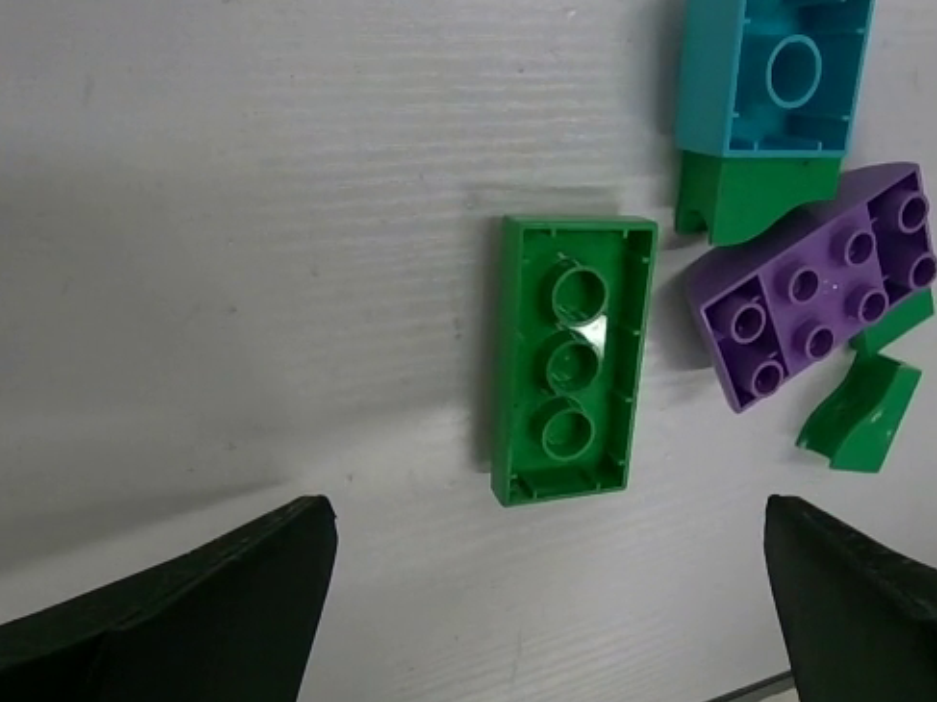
Measured from the fingertips, the teal brick @ (778,72) is 10.0 cm away.
The along-axis distance from the fingertips to the purple brick @ (818,285) works out to 4.9 cm.
With the gripper as reference, the purple brick @ (818,285) sits to the right.
From the fingertips, the distance to the long green brick @ (568,360) comes to 3.7 cm.
